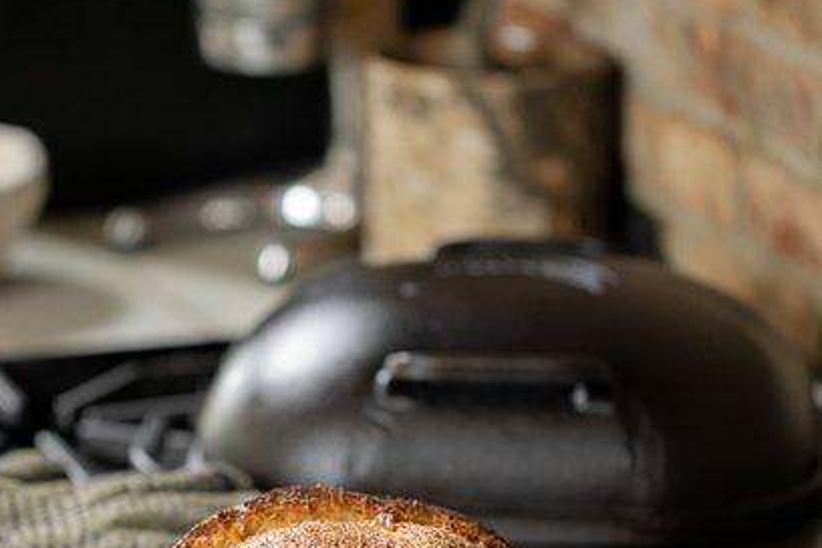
(1) How far is pixel (x=730, y=244) from me, looking through this camera?
Solution: 2.59 m
(2) How far is the cast iron pan handle @ (x=498, y=375) from me, looking through this camera?
Solution: 2.06 m
(3) How far is pixel (x=683, y=164) from me, looking through this camera?
Solution: 2.64 m
(4) How far is pixel (x=277, y=522) from me, looking through this camera?
Solution: 1.78 m
(5) How far is pixel (x=522, y=424) from me, looking through this camera?
Solution: 2.06 m
(6) Distance of pixel (x=522, y=424) relative to the cast iron pan handle @ (x=498, y=375)?
Solution: 0.03 m
(7) In three-dimensional space, how far apart are pixel (x=730, y=244) and pixel (x=683, y=164)?
Solution: 0.08 m
